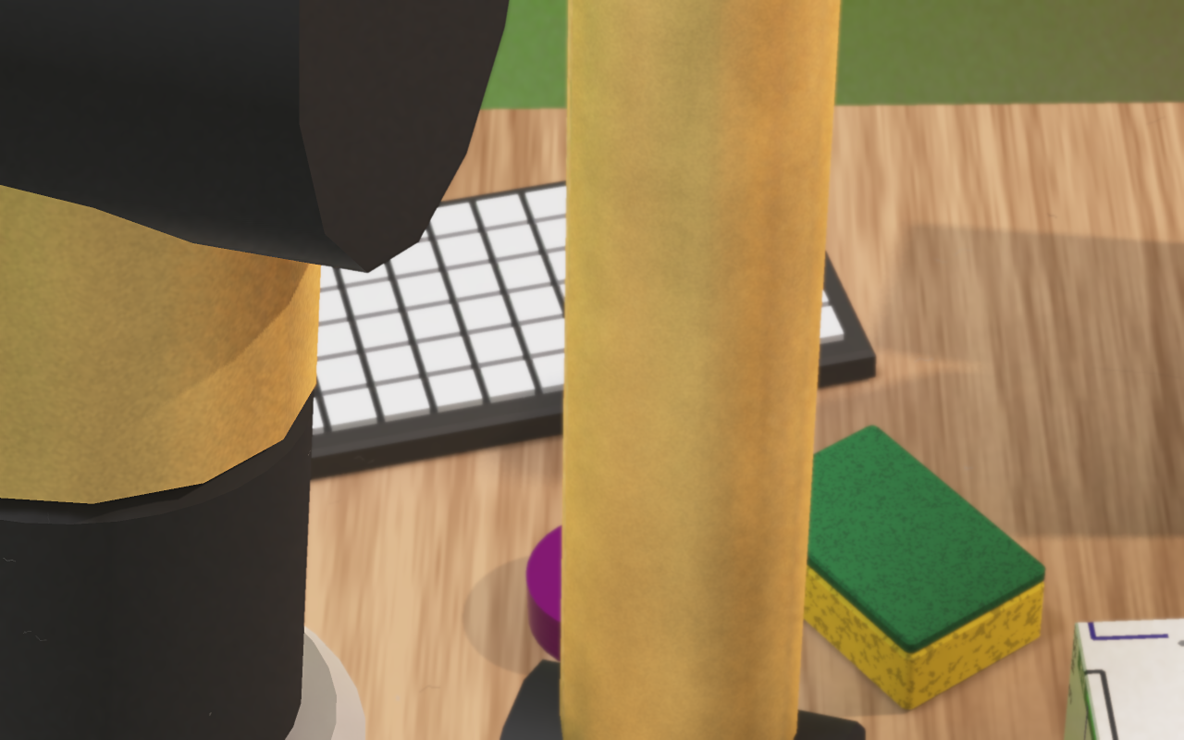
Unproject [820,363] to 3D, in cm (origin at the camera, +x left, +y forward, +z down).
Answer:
(-8.2, 122.5, -0.2)

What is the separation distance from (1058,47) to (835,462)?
1.443 m

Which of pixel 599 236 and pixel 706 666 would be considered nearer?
pixel 599 236

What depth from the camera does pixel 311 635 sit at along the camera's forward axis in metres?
0.493

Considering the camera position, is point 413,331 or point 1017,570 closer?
point 1017,570

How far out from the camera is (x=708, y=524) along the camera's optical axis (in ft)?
2.799

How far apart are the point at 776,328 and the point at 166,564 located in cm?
41.6

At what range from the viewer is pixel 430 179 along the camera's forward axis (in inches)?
16.44

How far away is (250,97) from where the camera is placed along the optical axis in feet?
1.206

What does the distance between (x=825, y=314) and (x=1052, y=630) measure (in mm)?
162

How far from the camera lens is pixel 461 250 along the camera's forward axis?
127.3 cm

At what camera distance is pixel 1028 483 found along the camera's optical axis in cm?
119.3

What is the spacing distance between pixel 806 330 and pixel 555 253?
0.436 m

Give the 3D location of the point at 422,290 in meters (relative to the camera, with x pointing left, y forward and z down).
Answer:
(0.062, 1.255, -0.029)

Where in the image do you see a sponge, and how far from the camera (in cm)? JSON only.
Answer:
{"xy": [911, 572], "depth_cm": 111.4}

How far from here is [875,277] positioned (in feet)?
4.204

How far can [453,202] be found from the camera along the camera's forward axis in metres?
1.300

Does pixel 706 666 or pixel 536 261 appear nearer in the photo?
pixel 706 666
